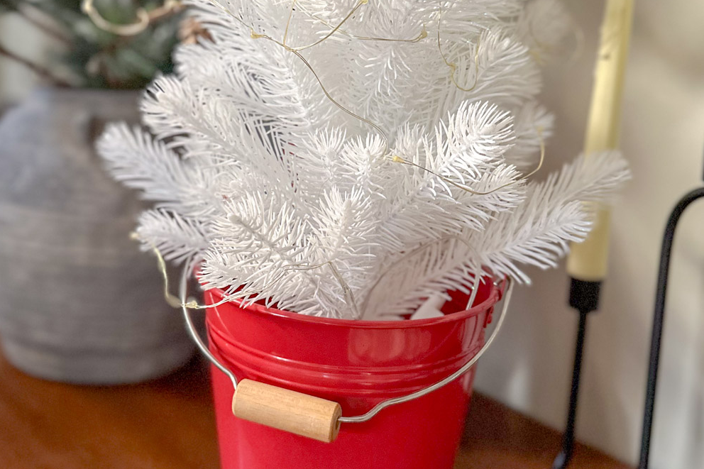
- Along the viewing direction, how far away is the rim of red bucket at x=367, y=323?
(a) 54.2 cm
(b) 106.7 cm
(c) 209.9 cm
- a
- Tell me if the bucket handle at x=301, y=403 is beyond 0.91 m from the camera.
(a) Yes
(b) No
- b
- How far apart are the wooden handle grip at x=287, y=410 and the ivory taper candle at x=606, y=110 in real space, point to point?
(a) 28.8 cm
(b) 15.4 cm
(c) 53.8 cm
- a
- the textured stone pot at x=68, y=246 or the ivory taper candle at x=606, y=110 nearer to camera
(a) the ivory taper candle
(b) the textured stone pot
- a
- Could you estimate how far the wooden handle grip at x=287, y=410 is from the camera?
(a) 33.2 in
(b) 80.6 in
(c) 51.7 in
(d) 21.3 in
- d
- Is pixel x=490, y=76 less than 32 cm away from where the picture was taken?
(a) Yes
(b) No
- b
